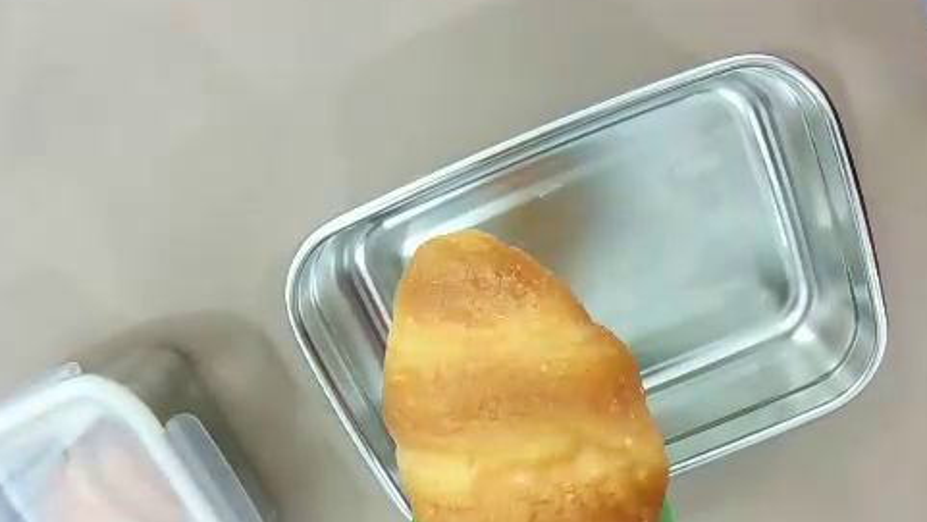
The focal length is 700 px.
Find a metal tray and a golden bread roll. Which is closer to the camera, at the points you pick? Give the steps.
Metal tray: at (690, 203), depth: about 25.9 cm
Golden bread roll: at (532, 463), depth: about 10.6 cm
Comparison: 10.6 < 25.9
Answer: golden bread roll
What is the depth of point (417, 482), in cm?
11.1
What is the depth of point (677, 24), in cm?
23.7
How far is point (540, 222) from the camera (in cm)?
26.1
